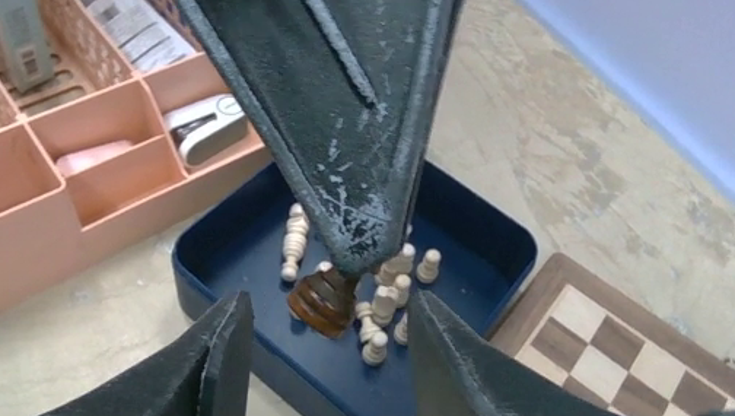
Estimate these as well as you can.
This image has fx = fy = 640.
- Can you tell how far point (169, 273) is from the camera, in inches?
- 17.4 in
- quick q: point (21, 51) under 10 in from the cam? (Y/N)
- N
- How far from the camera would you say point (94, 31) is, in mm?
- 459 mm
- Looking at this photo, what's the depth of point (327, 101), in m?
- 0.133 m
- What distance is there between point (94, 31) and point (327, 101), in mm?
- 394 mm
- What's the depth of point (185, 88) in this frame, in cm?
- 46.3 cm
